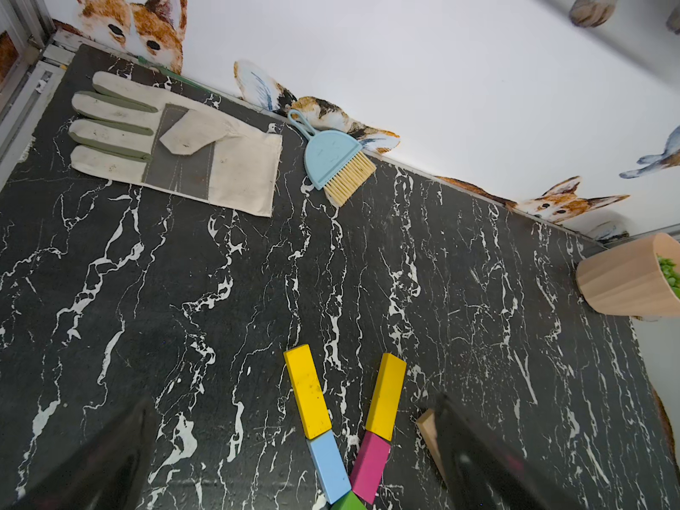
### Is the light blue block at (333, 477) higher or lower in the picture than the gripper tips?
Lower

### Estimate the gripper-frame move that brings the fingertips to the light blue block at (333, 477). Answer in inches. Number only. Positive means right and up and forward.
(+1.5, -10.0, +4.2)

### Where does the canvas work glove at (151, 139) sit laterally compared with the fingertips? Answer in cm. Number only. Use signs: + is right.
-18.2

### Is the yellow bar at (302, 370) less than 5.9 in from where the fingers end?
Nope

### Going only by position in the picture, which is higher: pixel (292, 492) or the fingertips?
The fingertips

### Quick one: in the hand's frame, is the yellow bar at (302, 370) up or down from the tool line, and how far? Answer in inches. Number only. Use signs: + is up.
-7.0

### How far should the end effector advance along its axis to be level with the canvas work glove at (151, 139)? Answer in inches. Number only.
12.4

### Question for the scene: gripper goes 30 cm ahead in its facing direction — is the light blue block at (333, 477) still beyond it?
Nope

